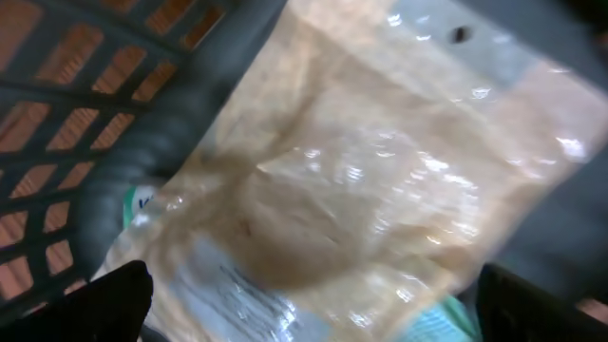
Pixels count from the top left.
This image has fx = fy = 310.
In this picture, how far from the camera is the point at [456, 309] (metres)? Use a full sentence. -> The point at [456, 309] is at a depth of 0.179 m.
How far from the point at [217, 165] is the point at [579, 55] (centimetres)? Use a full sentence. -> From the point at [579, 55] to the point at [217, 165] it is 19.9 cm.
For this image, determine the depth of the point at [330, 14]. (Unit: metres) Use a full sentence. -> The camera is separated from the point at [330, 14] by 0.164 m.
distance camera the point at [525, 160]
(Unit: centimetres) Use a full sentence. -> The point at [525, 160] appears at a camera distance of 16.4 cm.
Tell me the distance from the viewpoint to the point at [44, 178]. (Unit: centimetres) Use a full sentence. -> Measured from the camera, the point at [44, 178] is 14.2 cm away.
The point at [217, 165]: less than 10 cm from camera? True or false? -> false
